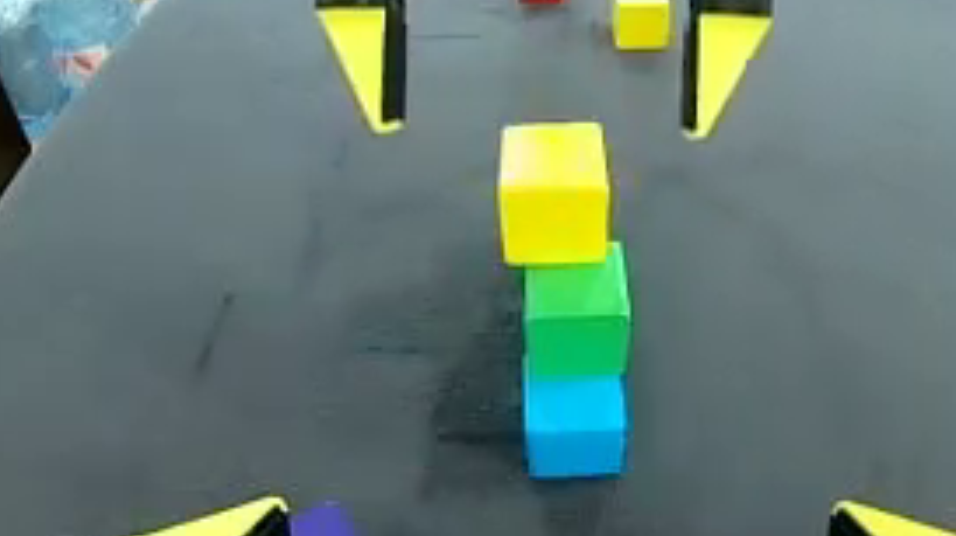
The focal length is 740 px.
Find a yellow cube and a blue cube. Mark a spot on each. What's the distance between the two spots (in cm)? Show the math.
Yellow cube: at (548, 159), depth ≈ 21.2 cm
Blue cube: at (572, 418), depth ≈ 21.7 cm
Offset across the image ≈ 7.7 cm
Depth offset = 21.7 - 21.2 = 0.5 cm
Distance = √(offset across the image² + depth offset²) = √(7.7² + 0.5²) = 7.7 cm
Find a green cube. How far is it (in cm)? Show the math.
Position in the image: (572, 299)
Opposite edges: (577, 268), (577, 376)
Apparent span = 376 - 268 = 108 px
Actual span ≈ 3.3 cm
Depth = focal length · actual span / apparent span = 740 · 3.3 / 108 = 22.6 cm
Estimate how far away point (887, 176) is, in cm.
34.2
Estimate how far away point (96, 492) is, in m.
0.225
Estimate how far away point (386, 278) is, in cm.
30.0
